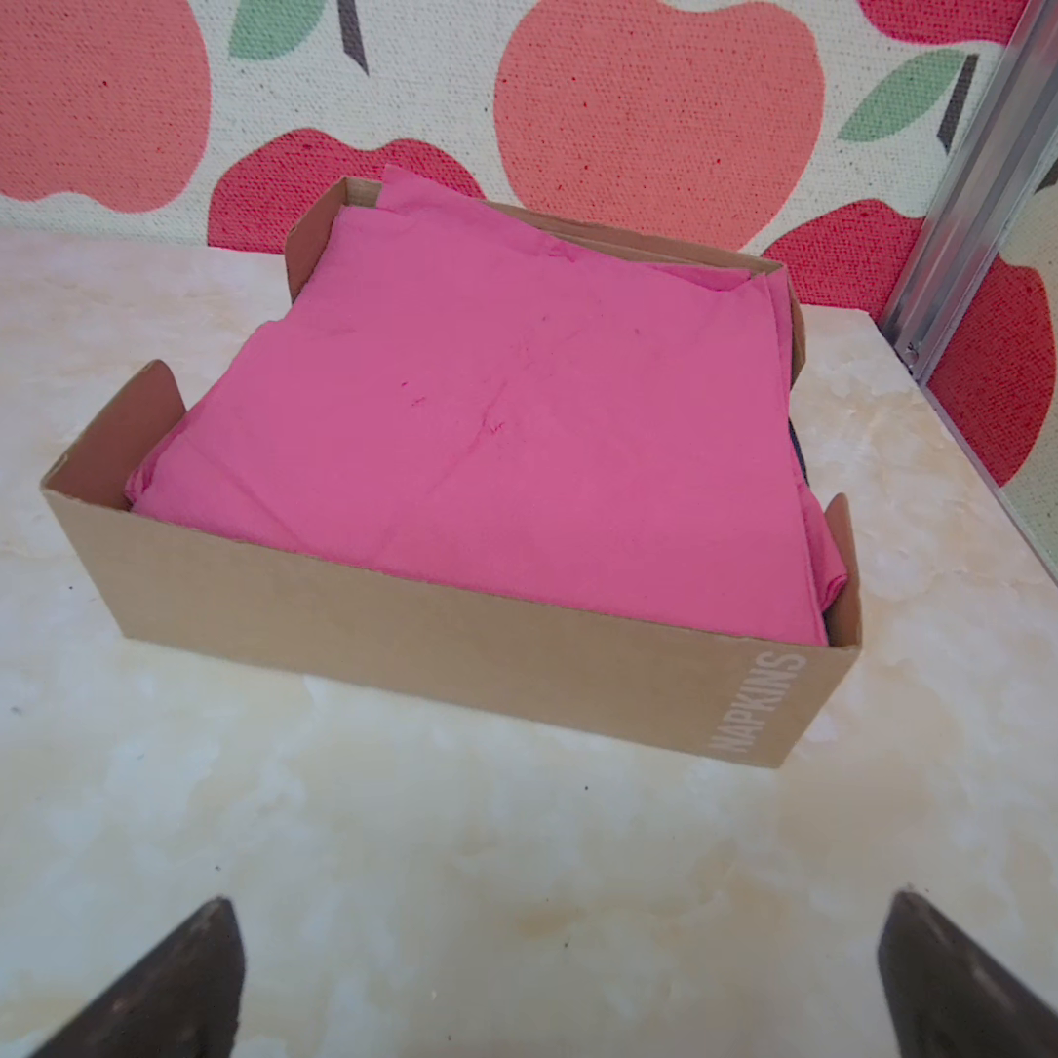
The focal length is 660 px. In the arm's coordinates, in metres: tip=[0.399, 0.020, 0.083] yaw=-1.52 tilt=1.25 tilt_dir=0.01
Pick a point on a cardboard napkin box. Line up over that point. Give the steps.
Cardboard napkin box: at (455, 627)
Spot straight below the gripper: (514, 1044)
Gap right in the image: about -0.021 m
Gap up in the image: about 0.073 m
Image right, in the arm's axes = (cos(yaw), sin(yaw)) = (cos(-1.52), sin(-1.52)) = (0.051, -0.999)
Image up, in the arm's axes = (-sin(yaw), cos(yaw)) = (0.999, 0.051)
Move = gap right * image right + gap up * image up = -0.021 * (0.051, -0.999) + 0.073 * (0.999, 0.051) = (0.072, 0.025) m
New position = tip + move = (0.399, 0.020) + (0.072, 0.025) = (0.471, 0.045) m
Length of the move = sqrt(0.072^2 + 0.025^2) = 0.076 m
Lined up before the move (within 0.02 m)? 0.076 >= 0.02, so no
